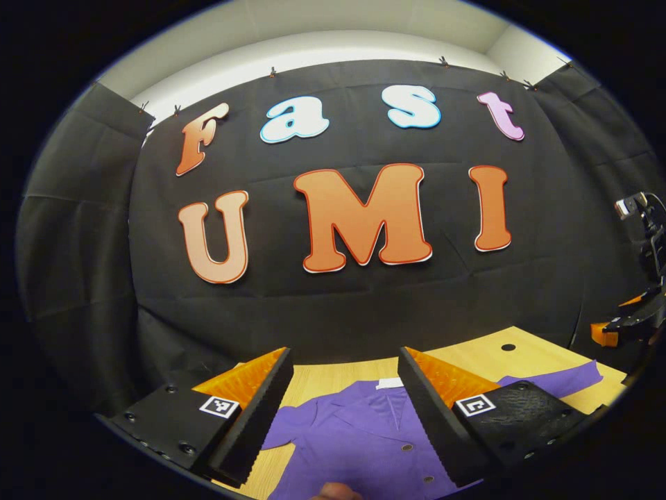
What's the camera's distance to the table near (345, 371)? (Unit: cm)
Don't guess: give n/a if it isn't shown.
Roughly 66.4 centimeters.
Point to the black wall, then give the depth in cm. Don't guess: give n/a if it isn't shown.
(345, 298), 66.3 centimeters
